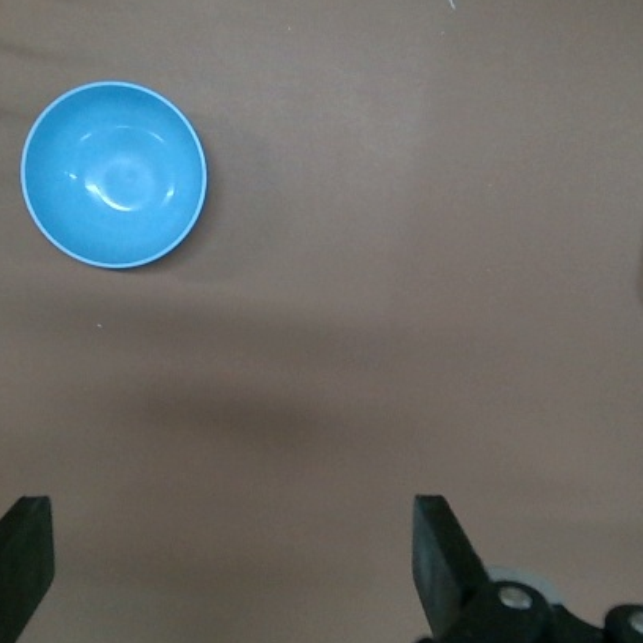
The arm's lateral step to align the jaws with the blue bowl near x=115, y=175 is 114 mm left.
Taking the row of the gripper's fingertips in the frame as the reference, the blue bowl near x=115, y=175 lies above it.
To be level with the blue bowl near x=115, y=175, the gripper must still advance 327 mm.
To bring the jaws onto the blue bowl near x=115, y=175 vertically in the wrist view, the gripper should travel 115 mm up.
